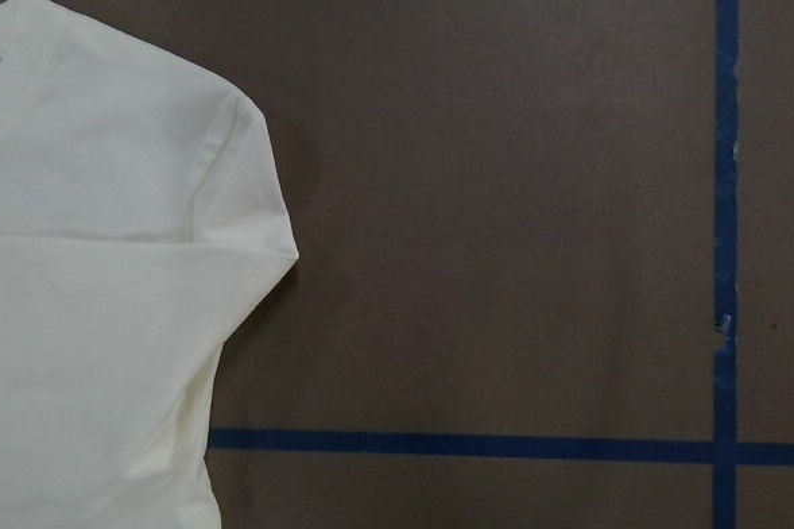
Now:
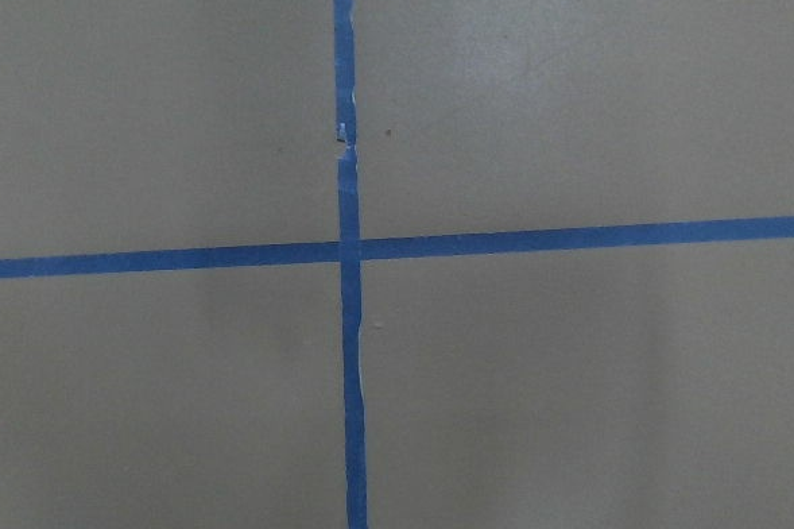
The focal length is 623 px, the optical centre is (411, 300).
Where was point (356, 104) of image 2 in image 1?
[739, 293]
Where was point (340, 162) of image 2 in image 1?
[718, 355]
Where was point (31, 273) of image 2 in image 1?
[367, 449]
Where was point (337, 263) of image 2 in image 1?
[712, 465]
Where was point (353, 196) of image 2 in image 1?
[732, 393]
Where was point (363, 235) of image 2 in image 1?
[740, 437]
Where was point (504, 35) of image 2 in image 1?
out of view
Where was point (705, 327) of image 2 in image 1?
out of view
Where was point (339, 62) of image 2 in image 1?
[720, 244]
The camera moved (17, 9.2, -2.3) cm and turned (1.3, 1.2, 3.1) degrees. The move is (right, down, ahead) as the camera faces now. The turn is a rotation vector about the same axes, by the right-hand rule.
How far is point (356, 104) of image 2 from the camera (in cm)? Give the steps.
In image 1: (739, 293)
Lens distortion: small
Corrected for the turn = (739, 293) rotated by (-1.3, -1.2, -3.1) degrees = (722, 290)
Parallax in x = 722 − 356 = 366 px
Pixels from centre = 722 − 411 = 311 px
Depth = (focal length × move right − pixels from centre × move ahead) ÷ parallax = (623 × 17 − 311 × (-2.3)) ÷ 366 = (10591 − (-715.3)) ÷ 366 = 11306.3 ÷ 366 = 30.9 cm
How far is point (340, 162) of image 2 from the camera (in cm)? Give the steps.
In image 1: (718, 355)
Lens distortion: small
Corrected for the turn = (718, 355) rotated by (-1.3, -1.2, -3.1) degrees = (705, 352)
Parallax in x = 705 − 340 = 365 px
Pixels from centre = 705 − 411 = 294 px
Depth = (focal length × move right − pixels from centre × move ahead) ÷ parallax = (623 × 17 − 294 × (-2.3)) ÷ 365 = (10591 − (-676.2)) ÷ 365 = 11267.2 ÷ 365 = 30.9 cm
